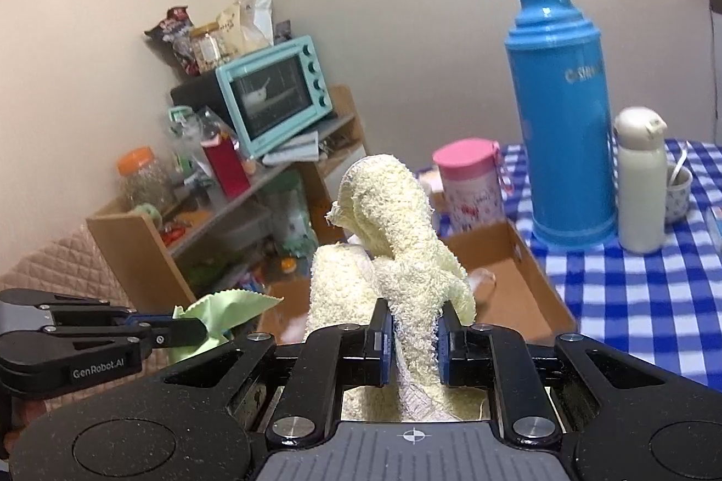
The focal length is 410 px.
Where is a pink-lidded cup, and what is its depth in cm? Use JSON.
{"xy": [469, 182], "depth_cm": 56.8}
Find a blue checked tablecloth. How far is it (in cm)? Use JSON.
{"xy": [716, 324], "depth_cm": 34.7}
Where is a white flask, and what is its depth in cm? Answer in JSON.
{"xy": [640, 182], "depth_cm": 44.7}
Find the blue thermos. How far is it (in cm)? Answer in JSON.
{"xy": [565, 115], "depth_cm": 46.3}
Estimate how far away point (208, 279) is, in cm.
108.2
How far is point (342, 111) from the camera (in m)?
1.438
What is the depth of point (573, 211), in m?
0.521
